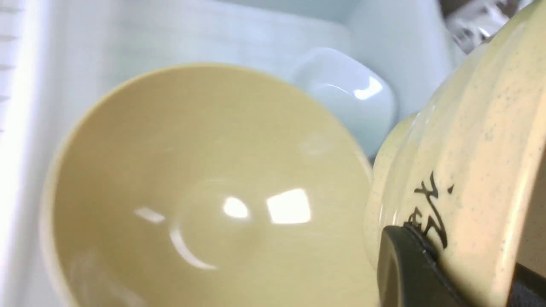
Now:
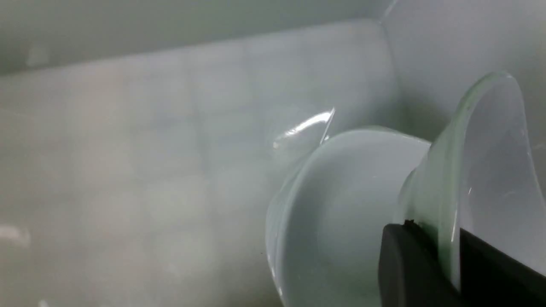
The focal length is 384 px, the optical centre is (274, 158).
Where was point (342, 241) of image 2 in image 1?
[319, 101]
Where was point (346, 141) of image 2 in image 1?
[331, 55]
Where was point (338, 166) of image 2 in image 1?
[325, 66]
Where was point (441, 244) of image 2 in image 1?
on the gripper
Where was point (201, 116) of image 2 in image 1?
[245, 48]
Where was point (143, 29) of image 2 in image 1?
out of view
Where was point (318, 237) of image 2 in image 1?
[308, 94]
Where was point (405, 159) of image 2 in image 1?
[357, 74]
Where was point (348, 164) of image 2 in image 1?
[330, 68]
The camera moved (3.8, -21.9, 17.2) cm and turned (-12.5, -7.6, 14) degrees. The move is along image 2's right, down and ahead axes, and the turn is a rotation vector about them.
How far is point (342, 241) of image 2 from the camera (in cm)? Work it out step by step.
In image 1: (319, 101)
Lens distortion: small
Without the rotation = (319, 101) rotated by (12.5, 7.6, -14) degrees = (349, -8)
Shift in y = -8 - 241 = -249 px
Pixels from centre = -8 - 158 = -166 px
Depth = (focal length · move down - pixels from centre · move ahead) / shift = (384 · (-21.9) - (-166) · 17.2) / (-249) = (-8409.6 - (-2855.2)) / (-249) = -5554.4 / (-249) = 22.3 cm
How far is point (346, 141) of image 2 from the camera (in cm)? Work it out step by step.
In image 1: (331, 55)
Lens distortion: small
Without the rotation = (331, 55) rotated by (12.5, 7.6, -14) degrees = (351, -65)
Shift in y = -65 - 141 = -206 px
Pixels from centre = -65 - 158 = -223 px
Depth = (focal length · move down - pixels from centre · move ahead) / shift = (384 · (-21.9) - (-223) · 17.2) / (-206) = (-8409.6 - (-3835.6)) / (-206) = -4574 / (-206) = 22.2 cm
